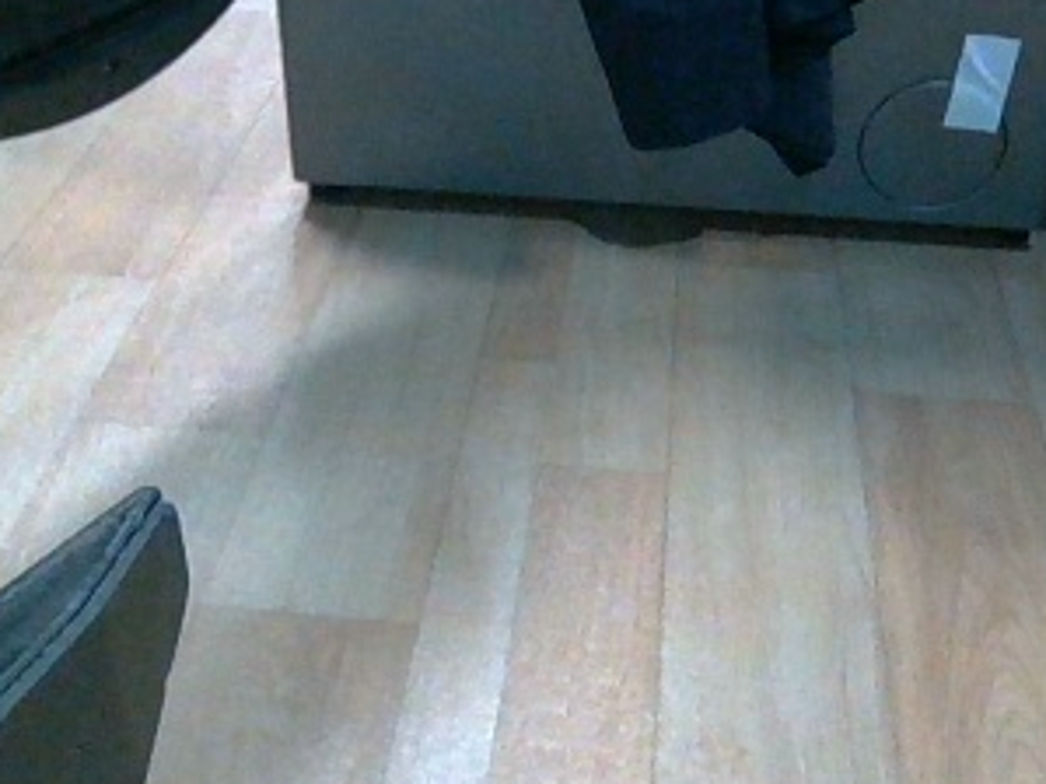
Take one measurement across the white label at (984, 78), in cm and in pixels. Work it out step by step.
Physical size ≈ 7.9 cm
Opposite edges: (971, 130), (995, 35)
Size in pixels = sqrt((995 - 971)^2 + (130 - 35)^2) = 98 px
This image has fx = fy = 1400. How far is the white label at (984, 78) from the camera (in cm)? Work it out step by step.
Distance = focal length * physical size / size in pixels = 1400 * 7.9 / 98 = 112.9 cm
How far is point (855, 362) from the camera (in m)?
1.03
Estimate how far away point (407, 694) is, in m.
0.76
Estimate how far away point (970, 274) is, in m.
1.14
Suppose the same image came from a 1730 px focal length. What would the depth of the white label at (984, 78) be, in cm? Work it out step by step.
Distance = focal length * physical size / size in pixels = 1730 * 7.9 / 98 = 139.5 cm
